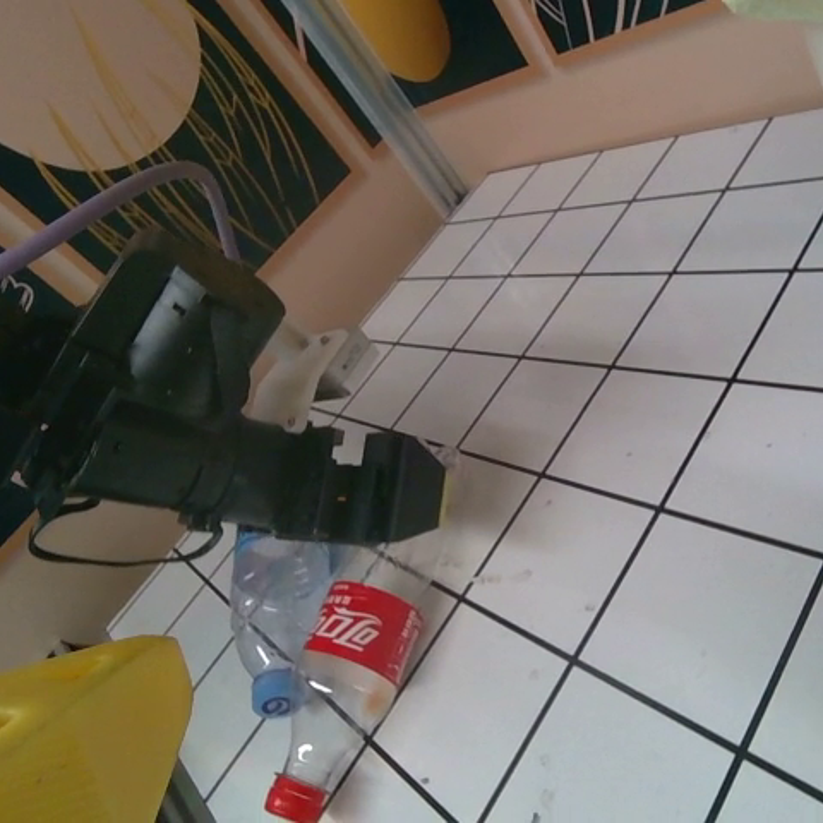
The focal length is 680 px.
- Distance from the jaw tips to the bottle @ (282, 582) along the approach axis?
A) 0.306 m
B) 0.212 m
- A)
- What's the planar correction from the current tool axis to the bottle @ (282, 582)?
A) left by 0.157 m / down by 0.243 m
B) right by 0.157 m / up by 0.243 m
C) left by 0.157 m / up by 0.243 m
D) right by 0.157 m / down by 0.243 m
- A)
